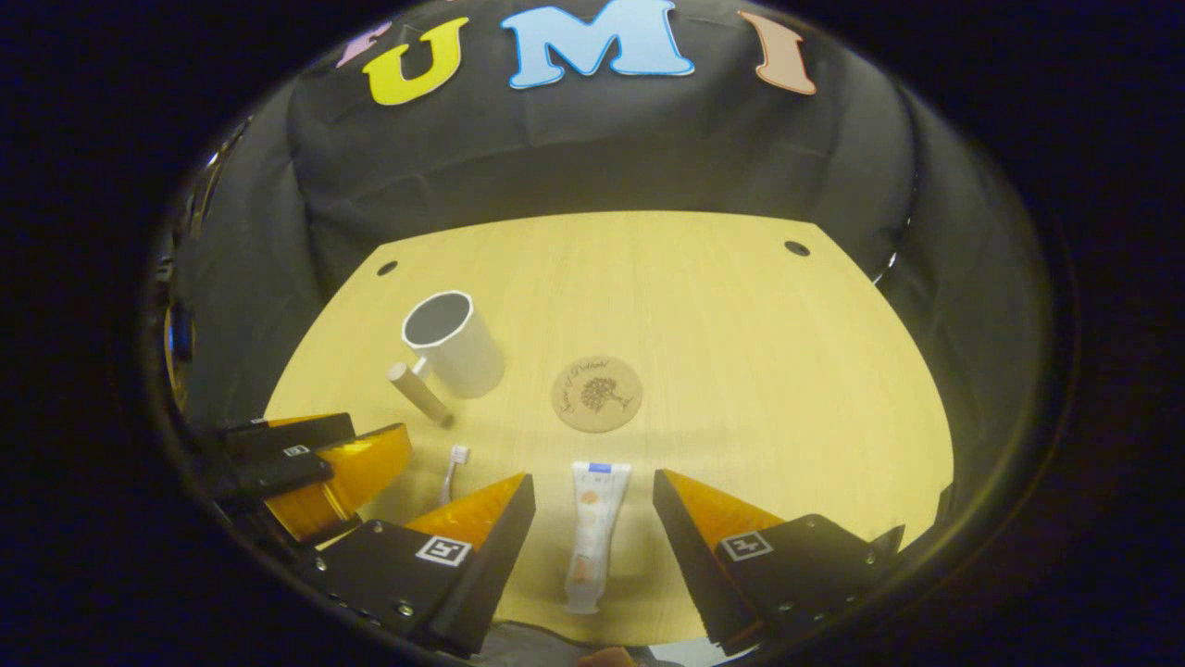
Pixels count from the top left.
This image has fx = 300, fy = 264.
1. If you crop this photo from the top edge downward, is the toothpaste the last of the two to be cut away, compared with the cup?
Yes
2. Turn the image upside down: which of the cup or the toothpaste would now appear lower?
The cup
